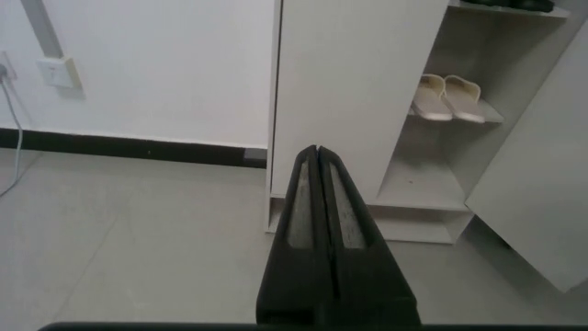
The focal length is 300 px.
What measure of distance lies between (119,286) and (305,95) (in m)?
0.502

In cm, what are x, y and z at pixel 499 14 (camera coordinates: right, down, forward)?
(42.6, -31.5, 61.0)

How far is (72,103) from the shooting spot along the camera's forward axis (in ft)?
2.507

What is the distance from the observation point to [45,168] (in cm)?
81.2

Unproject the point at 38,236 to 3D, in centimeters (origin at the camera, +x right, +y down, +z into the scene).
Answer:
(-54.7, 14.7, 65.0)

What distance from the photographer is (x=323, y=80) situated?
1.493 ft

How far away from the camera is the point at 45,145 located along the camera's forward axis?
2.765 ft

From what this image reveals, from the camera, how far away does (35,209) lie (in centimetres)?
70.9

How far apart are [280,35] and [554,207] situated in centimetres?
51.3

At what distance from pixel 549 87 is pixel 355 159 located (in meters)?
0.321

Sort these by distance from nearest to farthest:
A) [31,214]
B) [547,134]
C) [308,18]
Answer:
[308,18] < [547,134] < [31,214]

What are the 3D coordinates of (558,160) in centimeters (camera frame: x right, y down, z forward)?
(42.4, -1.3, 47.3)

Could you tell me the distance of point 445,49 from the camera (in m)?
0.672

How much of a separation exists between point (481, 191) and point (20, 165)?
3.743ft

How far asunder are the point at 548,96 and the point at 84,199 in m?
0.975

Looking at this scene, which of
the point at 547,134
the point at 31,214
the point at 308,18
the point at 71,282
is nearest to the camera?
the point at 308,18

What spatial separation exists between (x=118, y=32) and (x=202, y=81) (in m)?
0.197

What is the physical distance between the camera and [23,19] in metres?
0.645

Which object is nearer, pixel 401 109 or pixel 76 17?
pixel 401 109

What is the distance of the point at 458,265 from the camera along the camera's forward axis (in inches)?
27.34

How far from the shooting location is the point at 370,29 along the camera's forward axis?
410 millimetres

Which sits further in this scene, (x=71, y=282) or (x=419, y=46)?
(x=71, y=282)

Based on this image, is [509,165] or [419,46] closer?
[419,46]
